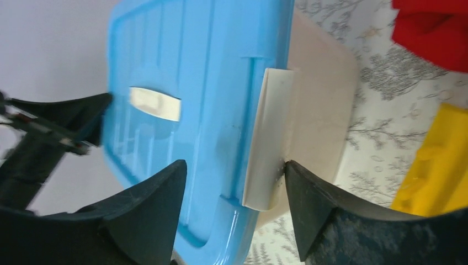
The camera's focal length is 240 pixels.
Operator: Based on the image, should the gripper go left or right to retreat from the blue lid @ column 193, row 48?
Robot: right
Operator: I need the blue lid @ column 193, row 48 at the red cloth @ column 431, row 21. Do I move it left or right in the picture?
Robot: right
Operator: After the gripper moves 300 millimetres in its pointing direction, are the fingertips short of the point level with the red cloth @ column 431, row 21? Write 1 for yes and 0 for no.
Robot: 0
